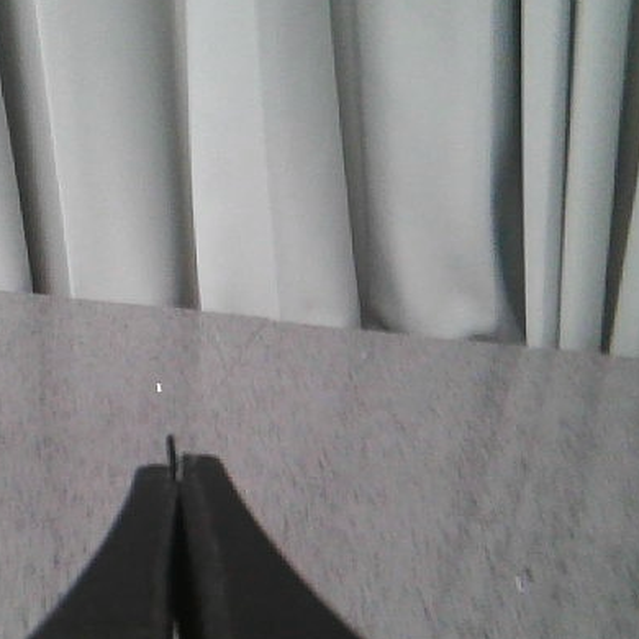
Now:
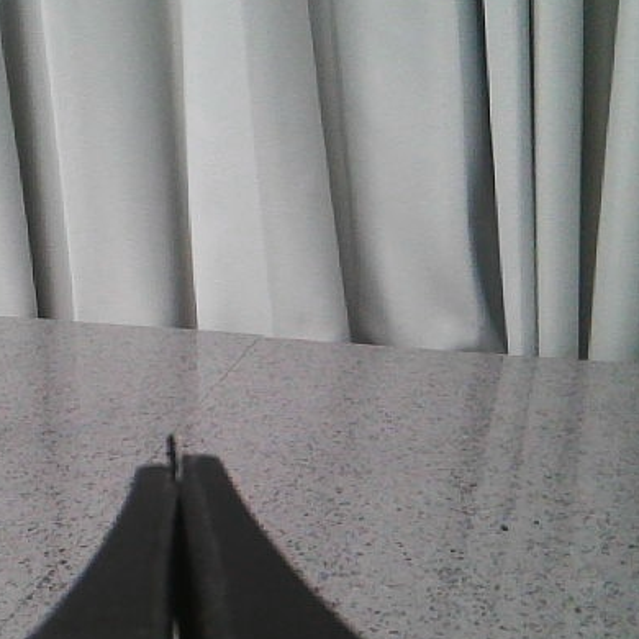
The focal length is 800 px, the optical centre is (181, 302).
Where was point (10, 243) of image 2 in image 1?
[2, 216]
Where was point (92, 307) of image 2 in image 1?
[89, 281]
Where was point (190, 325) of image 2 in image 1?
[193, 304]
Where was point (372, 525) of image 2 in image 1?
[390, 567]
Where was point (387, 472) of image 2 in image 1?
[404, 498]
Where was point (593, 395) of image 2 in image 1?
[619, 400]
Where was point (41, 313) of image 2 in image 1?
[36, 287]
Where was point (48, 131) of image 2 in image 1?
[40, 97]
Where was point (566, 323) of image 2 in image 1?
[588, 313]
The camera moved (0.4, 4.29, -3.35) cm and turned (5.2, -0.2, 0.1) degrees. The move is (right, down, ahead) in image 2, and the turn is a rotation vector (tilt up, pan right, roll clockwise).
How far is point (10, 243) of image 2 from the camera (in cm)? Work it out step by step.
Same point in image 1: (2, 216)
Lens distortion: small
Corrected for the turn = (2, 216) rotated by (-5.2, 0.2, -0.1) degrees = (6, 289)
Parallax in y = 289 − 243 = 46 px
Pixels from centre = 289 − 302 = -13 px
Depth = (focal length × move down − pixels from centre × move ahead) ÷ parallax = (800 × 4.29 − (-13) × (-3.35)) ÷ 46 = (3432 − 43.55) ÷ 46 = 3388.45 ÷ 46 = 73.7 cm
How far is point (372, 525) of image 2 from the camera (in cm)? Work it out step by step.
Same point in image 1: (390, 567)
Lens distortion: small
Corrected for the turn = (390, 567) rotated by (-5.2, 0.2, -0.1) degrees = (401, 650)
Parallax in y = 650 − 525 = 125 px
Pixels from centre = 650 − 302 = 348 px
Depth = (focal length × move down − pixels from centre × move ahead) ÷ parallax = (800 × 4.29 − 348 × (-3.35)) ÷ 125 = (3432 − (-1165.8)) ÷ 125 = 4597.8 ÷ 125 = 36.8 cm
